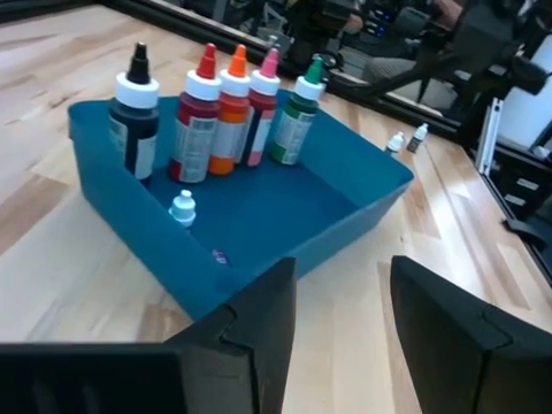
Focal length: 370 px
- Is distance camera to point x=329, y=206 smaller than 18 cm?
A) No
B) Yes
- A
- Compute the depth of point x=263, y=291 in camera coordinates.
A) 12.7 cm
B) 8.2 cm
- B
- Estimate the camera's range to point x=530, y=132.
A) 286.7 cm
B) 137.6 cm
- A
- Is point x=12, y=221 more in the foreground than point x=253, y=224?
A) Yes
B) No
- A
